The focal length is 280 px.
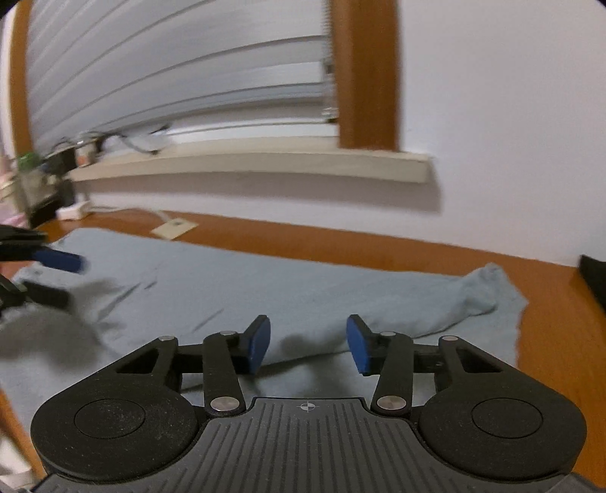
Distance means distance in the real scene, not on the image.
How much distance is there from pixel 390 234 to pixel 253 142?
9.79 inches

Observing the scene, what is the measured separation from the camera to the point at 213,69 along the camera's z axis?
405mm

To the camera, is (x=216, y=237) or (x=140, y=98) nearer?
(x=216, y=237)

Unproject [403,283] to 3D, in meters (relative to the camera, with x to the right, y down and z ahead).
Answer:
(0.091, 0.028, 0.265)

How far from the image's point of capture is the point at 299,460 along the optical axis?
0.042 metres

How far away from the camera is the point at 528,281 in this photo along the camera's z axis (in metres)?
0.273

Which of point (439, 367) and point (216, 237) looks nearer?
point (439, 367)

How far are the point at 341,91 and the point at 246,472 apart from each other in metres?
0.354

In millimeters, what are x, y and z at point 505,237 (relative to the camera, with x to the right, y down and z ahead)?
(273, -25, 327)

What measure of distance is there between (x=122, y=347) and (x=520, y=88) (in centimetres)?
51.1

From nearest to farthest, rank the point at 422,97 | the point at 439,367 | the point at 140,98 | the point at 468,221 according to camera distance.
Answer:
the point at 439,367 → the point at 422,97 → the point at 468,221 → the point at 140,98

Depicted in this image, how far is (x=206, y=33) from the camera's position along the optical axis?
1.214 feet

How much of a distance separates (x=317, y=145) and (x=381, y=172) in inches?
4.03

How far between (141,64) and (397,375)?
2.261ft

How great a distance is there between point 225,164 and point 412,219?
26.6 centimetres

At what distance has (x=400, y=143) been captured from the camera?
1.037 feet

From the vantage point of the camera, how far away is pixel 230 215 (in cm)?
45.4

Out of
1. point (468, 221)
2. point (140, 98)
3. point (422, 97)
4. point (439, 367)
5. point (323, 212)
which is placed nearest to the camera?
point (439, 367)

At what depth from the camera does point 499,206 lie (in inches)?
12.25

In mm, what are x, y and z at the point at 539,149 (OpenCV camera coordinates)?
(294, -135, 254)

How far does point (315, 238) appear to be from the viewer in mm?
376

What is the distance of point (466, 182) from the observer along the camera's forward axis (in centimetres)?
31.4

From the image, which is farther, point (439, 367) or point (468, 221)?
point (468, 221)
